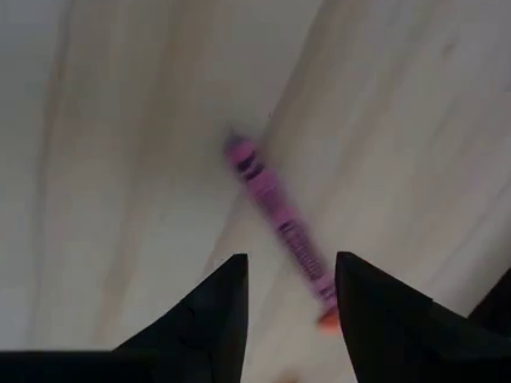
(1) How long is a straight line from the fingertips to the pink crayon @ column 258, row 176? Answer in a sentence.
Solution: The separation between the fingertips and the pink crayon @ column 258, row 176 measures 0.031 meters.
